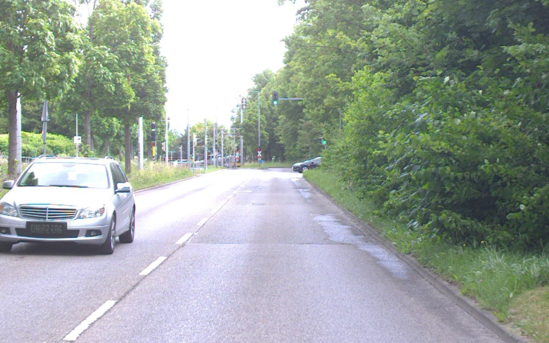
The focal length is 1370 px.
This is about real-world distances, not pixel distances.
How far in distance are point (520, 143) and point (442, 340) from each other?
17.5 ft

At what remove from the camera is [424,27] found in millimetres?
26135

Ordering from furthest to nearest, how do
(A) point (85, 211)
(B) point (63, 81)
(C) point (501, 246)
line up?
(B) point (63, 81), (A) point (85, 211), (C) point (501, 246)

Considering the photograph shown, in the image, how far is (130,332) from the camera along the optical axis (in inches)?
456

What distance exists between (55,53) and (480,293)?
2456 centimetres

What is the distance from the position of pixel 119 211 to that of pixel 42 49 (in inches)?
566

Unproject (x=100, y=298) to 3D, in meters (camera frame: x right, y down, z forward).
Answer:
(-1.83, 1.34, 14.45)

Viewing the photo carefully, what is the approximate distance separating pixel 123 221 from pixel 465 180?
6.35 meters

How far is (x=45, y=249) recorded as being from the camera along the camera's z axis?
828 inches

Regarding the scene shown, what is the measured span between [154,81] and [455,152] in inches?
1735

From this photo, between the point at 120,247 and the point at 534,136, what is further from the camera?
the point at 120,247

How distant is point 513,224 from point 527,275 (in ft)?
12.3

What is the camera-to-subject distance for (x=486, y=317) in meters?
12.6

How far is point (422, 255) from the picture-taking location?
1946 cm

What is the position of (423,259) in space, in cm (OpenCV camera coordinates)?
(203, 119, 1853)

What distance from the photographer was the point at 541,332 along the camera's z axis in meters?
10.8

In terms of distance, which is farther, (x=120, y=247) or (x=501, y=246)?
(x=120, y=247)

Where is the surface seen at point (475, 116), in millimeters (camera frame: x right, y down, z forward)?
(2580, -701, 17537)

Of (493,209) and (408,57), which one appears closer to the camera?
(493,209)

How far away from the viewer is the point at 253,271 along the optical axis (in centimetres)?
1790

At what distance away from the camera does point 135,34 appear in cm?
4832

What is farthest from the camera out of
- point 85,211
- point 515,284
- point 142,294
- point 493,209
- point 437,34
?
point 437,34

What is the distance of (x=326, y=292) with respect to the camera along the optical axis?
1521 centimetres
